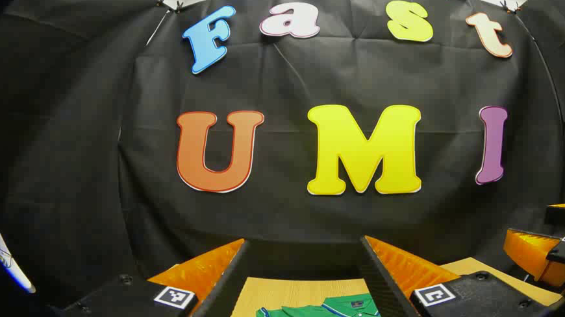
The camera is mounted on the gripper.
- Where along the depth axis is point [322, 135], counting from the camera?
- 46.8 cm.
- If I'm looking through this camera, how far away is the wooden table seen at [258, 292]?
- 43.5 cm.
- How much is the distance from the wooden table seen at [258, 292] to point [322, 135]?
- 49.5 cm.
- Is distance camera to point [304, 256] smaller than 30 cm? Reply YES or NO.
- NO.
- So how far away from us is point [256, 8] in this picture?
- 47.1 cm.
